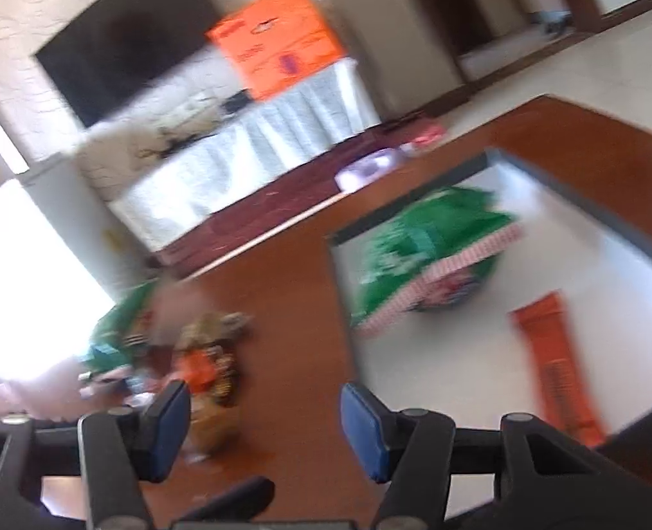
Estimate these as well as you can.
In this image, the depth of point (201, 157) is roughly 6.6 ft.
The picture puts point (595, 119) at a depth of 1.4 ft.
Checking point (641, 113) against point (17, 229), the farther from the camera turns out to be point (17, 229).
The camera's distance to point (626, 148) comes out to 1.2 ft.
The Euclidean distance from point (641, 113) to point (17, 229) measures 8.4 ft.
A string stretched from point (261, 12) to point (205, 256) would measure 3.8 ft.
The range from the camera to point (261, 12) is 5.7 ft.
